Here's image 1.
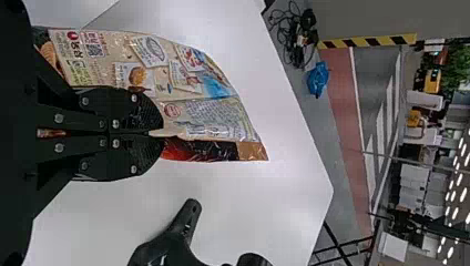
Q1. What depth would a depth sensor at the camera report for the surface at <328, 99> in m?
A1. 2.9

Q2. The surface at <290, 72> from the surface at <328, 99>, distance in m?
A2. 1.0

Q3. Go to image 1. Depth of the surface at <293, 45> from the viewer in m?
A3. 2.0

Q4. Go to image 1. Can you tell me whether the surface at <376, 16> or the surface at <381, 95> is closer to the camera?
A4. surface at <376, 16>

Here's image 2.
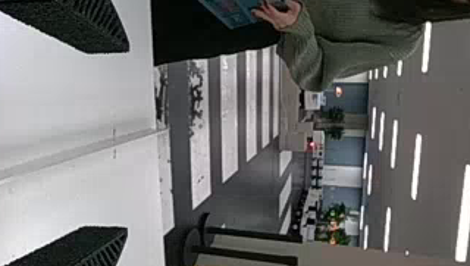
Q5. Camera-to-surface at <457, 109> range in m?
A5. 4.1

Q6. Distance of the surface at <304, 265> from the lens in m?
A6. 2.7

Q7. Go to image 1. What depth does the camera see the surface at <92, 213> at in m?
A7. 0.3

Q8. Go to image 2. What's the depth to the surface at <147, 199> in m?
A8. 0.7

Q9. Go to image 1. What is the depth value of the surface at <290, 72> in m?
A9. 2.1

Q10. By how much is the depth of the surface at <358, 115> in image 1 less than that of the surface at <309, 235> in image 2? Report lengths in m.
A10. 5.1

